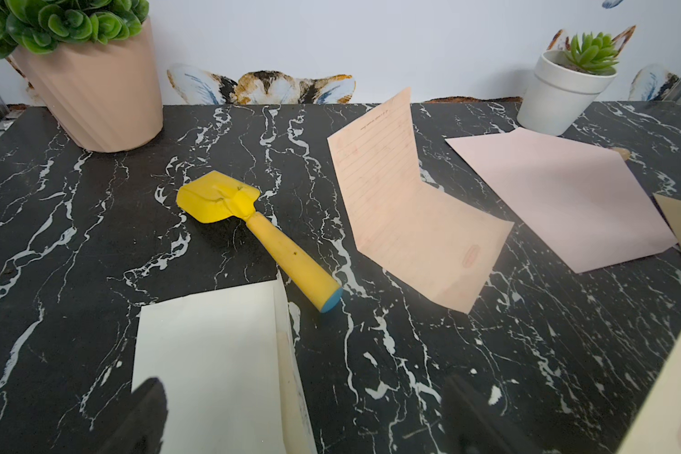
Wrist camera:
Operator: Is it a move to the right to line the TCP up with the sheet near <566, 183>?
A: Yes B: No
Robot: A
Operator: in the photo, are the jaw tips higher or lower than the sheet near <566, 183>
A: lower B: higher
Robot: A
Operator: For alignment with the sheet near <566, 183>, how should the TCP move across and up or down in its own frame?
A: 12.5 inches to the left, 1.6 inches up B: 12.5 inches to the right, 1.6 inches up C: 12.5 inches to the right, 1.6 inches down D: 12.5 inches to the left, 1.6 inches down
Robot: C
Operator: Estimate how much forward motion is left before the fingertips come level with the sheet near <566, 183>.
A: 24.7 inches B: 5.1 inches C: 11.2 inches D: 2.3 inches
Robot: C
